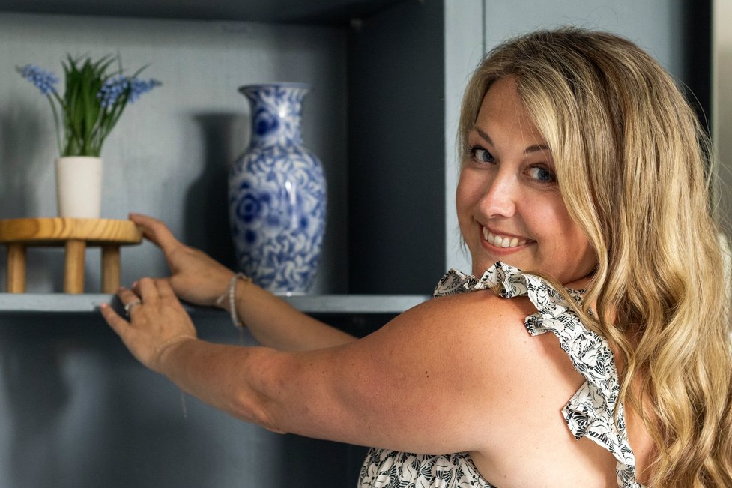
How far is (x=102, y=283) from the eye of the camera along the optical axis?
1.92 metres

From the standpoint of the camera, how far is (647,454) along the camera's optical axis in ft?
4.57

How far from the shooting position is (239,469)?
211 cm

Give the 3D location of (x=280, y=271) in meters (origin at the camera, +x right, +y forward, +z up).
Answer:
(-0.12, 1.93, -0.04)

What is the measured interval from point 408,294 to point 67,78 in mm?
565

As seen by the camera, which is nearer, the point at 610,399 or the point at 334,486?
the point at 610,399

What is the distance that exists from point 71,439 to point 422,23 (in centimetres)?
79

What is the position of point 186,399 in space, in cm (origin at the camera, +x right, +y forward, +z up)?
(-27, 209, -24)

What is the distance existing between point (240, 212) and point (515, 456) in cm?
73

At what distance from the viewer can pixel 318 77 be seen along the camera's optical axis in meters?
2.19

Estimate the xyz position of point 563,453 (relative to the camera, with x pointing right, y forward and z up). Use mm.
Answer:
(192, 1346, -203)

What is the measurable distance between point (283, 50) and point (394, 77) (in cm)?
22

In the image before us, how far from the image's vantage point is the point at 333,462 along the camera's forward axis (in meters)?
2.15

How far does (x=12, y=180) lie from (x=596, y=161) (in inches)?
38.7

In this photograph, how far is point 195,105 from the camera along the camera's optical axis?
6.95ft

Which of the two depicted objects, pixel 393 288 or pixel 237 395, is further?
pixel 393 288

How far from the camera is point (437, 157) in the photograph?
1.87 meters

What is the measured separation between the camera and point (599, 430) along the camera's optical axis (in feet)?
4.36

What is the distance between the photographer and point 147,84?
189 centimetres

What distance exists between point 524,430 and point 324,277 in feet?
2.94
